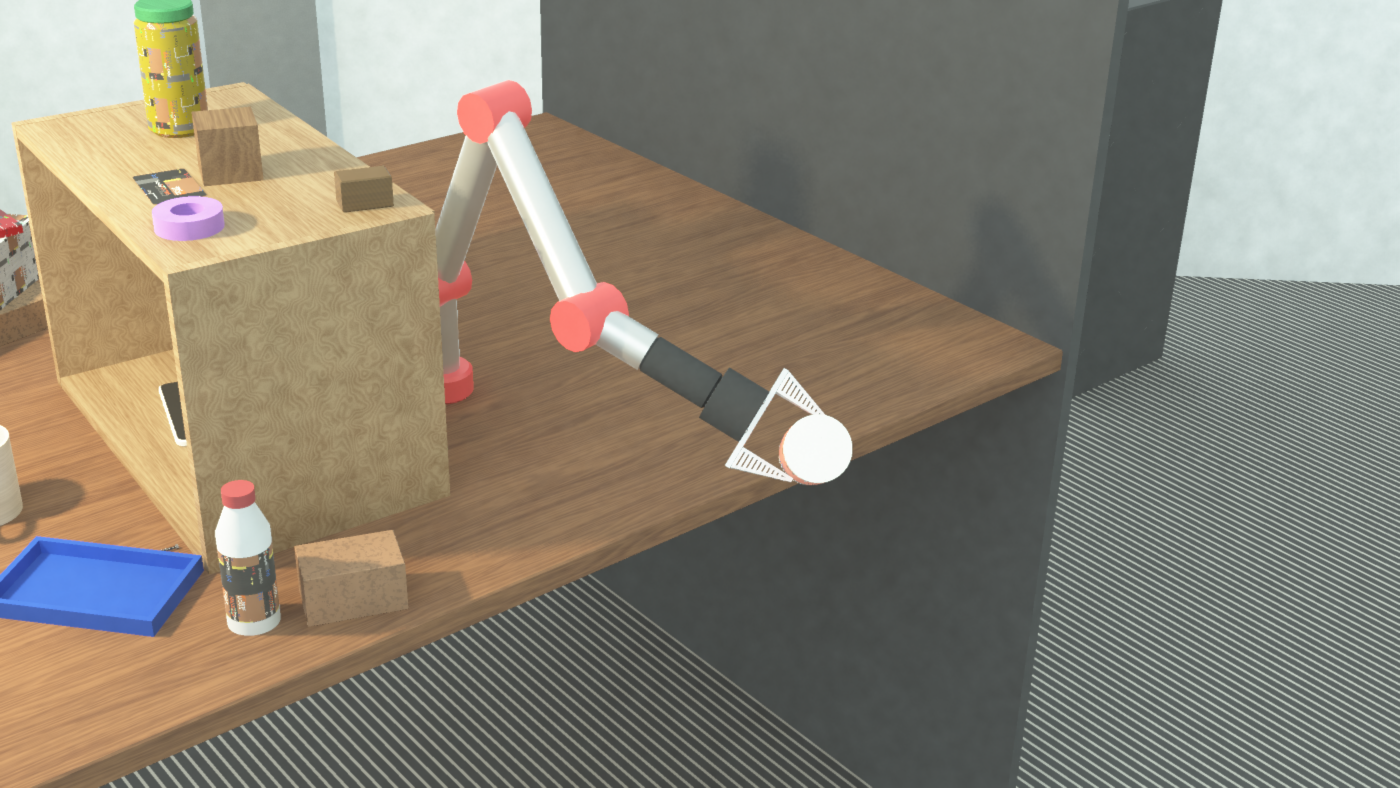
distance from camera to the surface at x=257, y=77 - 4.2m
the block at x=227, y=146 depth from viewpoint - 1.7m
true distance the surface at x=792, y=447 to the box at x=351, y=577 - 0.4m
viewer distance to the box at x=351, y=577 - 1.6m
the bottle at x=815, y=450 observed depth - 1.6m
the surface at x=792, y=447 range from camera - 1.6m
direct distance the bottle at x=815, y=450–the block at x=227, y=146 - 0.7m
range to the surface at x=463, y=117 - 1.8m
